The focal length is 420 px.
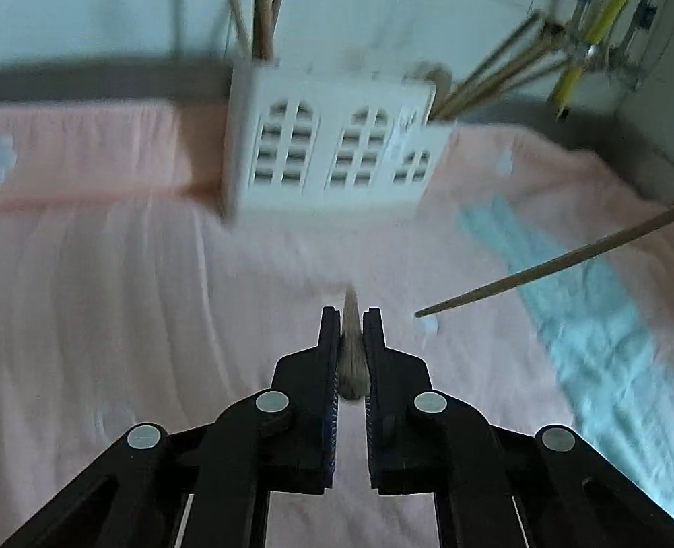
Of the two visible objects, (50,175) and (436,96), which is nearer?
(50,175)

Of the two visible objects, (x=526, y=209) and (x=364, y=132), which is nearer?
(x=364, y=132)

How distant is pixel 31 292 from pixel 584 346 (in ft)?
1.477

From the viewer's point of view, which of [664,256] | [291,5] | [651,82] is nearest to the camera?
[291,5]

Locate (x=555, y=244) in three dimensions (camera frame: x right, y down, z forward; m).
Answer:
(0.259, -0.028, 0.443)

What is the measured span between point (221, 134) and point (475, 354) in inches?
10.62

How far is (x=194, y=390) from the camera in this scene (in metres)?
0.230

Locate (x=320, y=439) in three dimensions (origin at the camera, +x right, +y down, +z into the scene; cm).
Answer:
(-0.3, 3.3, 7.7)

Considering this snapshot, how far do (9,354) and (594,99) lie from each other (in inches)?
30.30

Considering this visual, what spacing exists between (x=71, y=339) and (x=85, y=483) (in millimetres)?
208

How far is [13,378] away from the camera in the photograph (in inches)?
7.54

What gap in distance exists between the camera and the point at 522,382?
0.951ft

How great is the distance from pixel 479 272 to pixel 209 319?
0.243 metres

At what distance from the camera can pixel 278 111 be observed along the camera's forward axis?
0.876ft

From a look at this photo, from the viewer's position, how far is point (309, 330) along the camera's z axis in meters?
0.284

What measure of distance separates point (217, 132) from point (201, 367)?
0.192 m

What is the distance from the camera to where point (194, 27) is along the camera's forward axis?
11.21 inches

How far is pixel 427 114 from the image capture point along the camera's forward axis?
31.1 cm

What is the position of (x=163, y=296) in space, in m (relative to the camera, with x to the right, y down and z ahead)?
(-0.119, 0.018, 0.270)

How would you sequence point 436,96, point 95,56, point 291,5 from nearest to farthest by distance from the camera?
point 95,56 < point 291,5 < point 436,96

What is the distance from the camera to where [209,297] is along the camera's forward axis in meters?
0.281

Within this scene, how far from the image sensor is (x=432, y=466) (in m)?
0.071

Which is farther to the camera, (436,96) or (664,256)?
(664,256)
